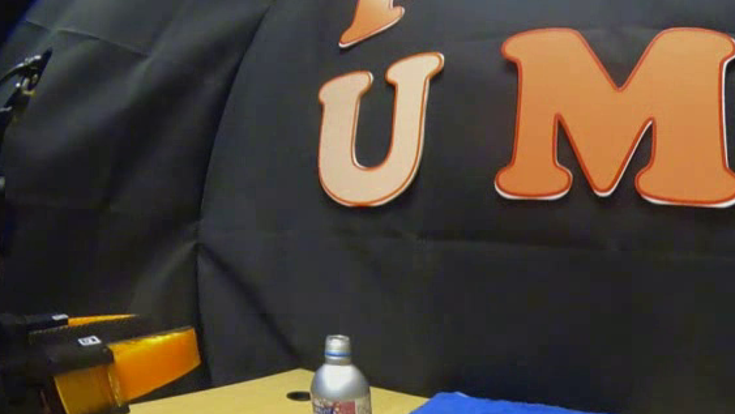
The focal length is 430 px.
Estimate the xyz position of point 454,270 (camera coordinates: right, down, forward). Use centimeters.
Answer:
(14.1, 11.8, 66.0)

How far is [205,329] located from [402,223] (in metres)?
0.70

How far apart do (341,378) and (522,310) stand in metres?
0.34

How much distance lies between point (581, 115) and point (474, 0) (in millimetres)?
384

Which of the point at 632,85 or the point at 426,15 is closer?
the point at 632,85

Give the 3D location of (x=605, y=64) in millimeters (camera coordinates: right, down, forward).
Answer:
(328, -262, 529)

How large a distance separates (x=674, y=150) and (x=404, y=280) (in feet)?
1.63

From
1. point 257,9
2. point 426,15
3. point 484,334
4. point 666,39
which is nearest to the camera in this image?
point 666,39

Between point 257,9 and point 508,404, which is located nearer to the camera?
point 508,404

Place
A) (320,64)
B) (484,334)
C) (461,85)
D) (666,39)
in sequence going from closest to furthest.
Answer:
1. (666,39)
2. (484,334)
3. (461,85)
4. (320,64)

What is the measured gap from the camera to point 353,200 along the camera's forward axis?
808mm

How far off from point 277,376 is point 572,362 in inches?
24.32

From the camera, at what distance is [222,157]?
1.11 m

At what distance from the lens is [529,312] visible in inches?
22.65

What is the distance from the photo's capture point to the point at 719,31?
0.41m

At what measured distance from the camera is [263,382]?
79.7 centimetres

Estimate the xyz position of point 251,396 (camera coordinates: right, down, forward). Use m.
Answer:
(-0.256, 0.373, 0.707)

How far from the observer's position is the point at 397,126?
2.508 feet

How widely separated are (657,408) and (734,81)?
575 millimetres

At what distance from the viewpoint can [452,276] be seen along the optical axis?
0.66 meters

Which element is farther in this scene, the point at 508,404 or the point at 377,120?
the point at 377,120

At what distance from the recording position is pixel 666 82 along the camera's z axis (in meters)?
0.46

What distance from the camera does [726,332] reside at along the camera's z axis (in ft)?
1.24
